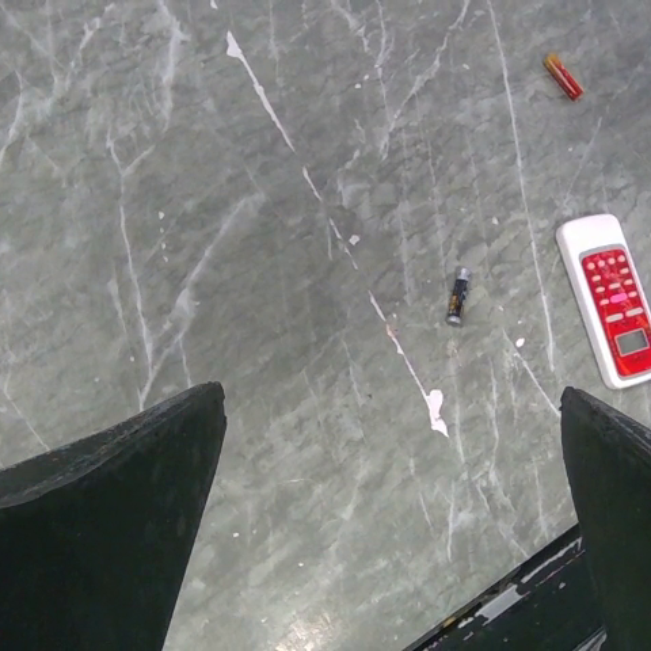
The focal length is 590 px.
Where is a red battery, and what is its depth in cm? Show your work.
Pixel: (552, 64)
Edge pixels: (546, 56), (579, 97)
Apparent size = √((579 − 546)² + (97 − 56)²) = 53 px
Physical size ≈ 4.4 cm
Distance from the camera = focal length × physical size ÷ apparent size = 590 × 4.4 ÷ 53 = 49.0 cm
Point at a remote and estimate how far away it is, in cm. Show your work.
Pixel: (593, 244)
Edge pixels: (584, 217), (639, 382)
Apparent size = √((639 − 584)² + (382 − 217)²) = 174 px
Physical size ≈ 13.3 cm
Distance from the camera = focal length × physical size ÷ apparent size = 590 × 13.3 ÷ 174 = 45.1 cm
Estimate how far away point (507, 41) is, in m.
0.485
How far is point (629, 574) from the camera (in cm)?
10.1
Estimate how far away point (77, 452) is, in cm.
9.7
